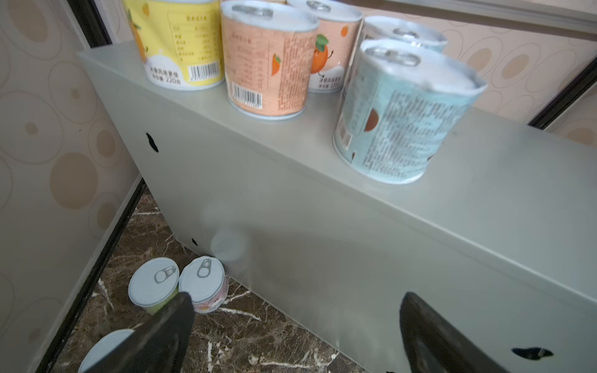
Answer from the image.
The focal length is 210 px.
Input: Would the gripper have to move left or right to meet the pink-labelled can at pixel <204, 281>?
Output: Left.
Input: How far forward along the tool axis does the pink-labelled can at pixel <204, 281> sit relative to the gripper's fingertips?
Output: 19.7 centimeters.
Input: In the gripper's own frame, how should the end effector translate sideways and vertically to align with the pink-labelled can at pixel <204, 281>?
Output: Left by 15.7 centimeters; down by 21.3 centimeters.
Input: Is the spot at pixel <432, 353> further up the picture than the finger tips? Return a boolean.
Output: False.
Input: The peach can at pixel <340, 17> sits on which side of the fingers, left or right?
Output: Right.
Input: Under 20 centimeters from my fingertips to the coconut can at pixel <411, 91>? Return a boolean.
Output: True
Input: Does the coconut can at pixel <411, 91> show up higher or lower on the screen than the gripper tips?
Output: Higher.
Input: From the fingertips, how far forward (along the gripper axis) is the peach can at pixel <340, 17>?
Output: 16.2 centimeters.
